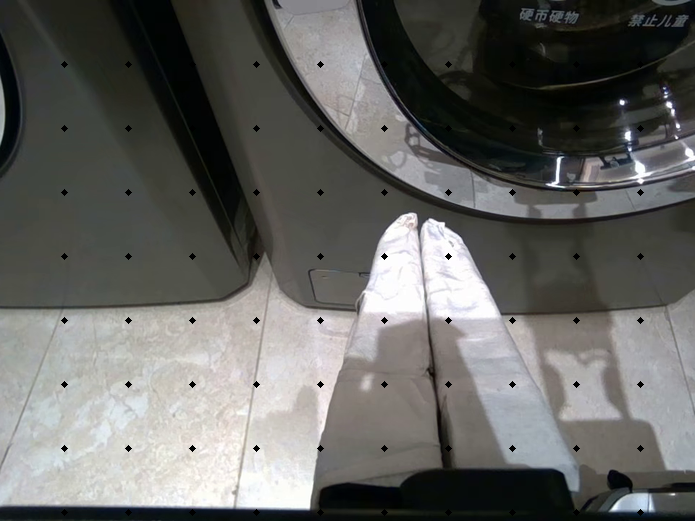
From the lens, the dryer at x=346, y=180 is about 47.9 centimeters away.
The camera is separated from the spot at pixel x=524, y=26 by 33.7 centimeters.
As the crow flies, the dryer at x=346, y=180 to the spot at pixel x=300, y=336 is 37.1 centimeters.
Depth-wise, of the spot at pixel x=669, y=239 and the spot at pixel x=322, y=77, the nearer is the spot at pixel x=322, y=77.
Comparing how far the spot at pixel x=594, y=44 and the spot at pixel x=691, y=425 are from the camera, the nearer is the spot at pixel x=594, y=44.
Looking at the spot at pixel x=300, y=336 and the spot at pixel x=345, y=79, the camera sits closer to the spot at pixel x=345, y=79.
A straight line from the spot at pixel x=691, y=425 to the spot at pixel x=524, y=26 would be 66.4 centimeters long.
